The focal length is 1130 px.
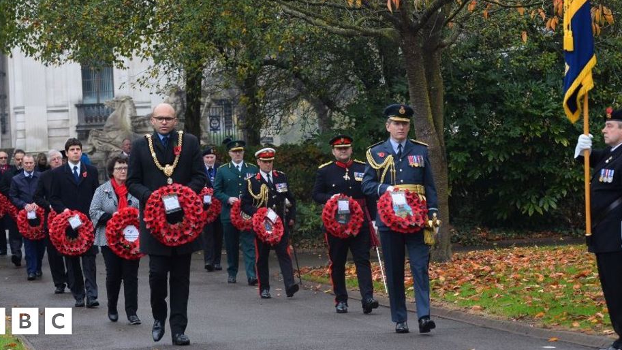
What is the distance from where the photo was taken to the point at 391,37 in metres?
16.3

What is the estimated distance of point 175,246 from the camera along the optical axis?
1015 cm

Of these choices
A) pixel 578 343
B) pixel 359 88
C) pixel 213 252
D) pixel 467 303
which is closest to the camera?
pixel 578 343

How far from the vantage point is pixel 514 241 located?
23.6 metres

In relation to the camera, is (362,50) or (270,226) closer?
(270,226)

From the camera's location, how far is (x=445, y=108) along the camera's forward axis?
23.1 m

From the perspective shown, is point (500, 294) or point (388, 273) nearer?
point (388, 273)

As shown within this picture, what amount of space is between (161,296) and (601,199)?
13.2ft

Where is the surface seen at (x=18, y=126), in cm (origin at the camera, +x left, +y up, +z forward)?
(1256, 209, 4852)

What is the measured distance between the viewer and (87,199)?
557 inches

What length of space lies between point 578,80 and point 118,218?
16.1 ft

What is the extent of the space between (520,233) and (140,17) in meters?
9.36

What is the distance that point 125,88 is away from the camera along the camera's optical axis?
45.8 metres

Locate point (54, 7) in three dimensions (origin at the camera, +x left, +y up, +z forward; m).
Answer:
(5.30, 3.45, 23.34)

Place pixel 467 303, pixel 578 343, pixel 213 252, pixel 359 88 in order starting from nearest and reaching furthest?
1. pixel 578 343
2. pixel 467 303
3. pixel 213 252
4. pixel 359 88

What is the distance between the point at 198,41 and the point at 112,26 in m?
2.28

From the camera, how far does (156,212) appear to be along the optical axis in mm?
10003

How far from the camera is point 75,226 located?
13.5 metres

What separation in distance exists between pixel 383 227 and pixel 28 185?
28.6 ft

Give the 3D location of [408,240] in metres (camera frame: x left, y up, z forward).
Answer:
(-0.94, -0.63, 10.98)

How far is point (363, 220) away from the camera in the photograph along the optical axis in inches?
517

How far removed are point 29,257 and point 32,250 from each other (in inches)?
6.8

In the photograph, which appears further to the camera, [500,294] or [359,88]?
[359,88]
